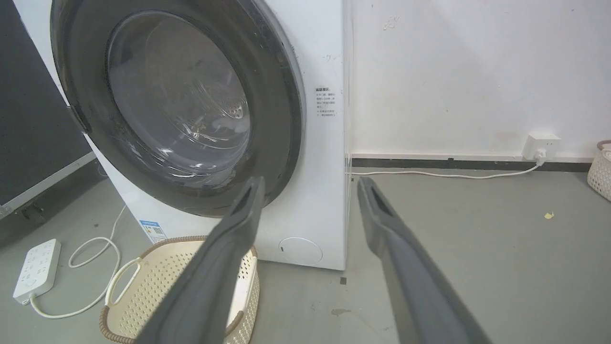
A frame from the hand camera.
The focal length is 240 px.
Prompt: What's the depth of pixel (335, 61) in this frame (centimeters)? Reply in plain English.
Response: The camera sees pixel (335, 61) at a depth of 33.6 cm.

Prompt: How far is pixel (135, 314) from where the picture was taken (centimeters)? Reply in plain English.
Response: The distance between the lens and pixel (135, 314) is 51.0 cm.

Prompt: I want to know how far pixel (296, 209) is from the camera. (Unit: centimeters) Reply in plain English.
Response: From the viewpoint of this photo, pixel (296, 209) is 51.6 cm away.

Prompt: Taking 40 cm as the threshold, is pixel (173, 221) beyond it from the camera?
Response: yes

